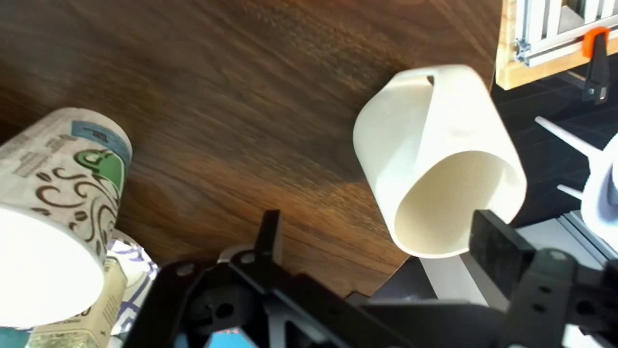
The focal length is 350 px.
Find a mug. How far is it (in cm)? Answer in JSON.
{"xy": [400, 130], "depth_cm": 20.5}
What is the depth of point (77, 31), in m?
0.21
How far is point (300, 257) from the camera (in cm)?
35.9
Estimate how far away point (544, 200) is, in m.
1.87
